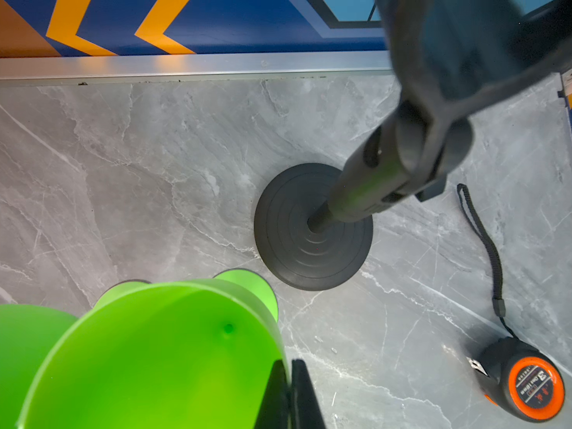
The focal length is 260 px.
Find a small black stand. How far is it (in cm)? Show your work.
Pixel: (312, 259)
Endpoints: (276, 177), (345, 280)
Span in pixels = sqrt((345 - 276)^2 + (280 - 177)^2) = 124 px
Actual span ≈ 10.9 cm
Distance from the camera = focal length * actual span / span in pixels = 260 * 10.9 / 124 = 22.9 cm
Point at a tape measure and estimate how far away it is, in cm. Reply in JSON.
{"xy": [520, 380], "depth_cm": 21.6}
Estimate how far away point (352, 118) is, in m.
0.27
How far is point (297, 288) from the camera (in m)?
0.25
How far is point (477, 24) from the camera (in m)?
0.06
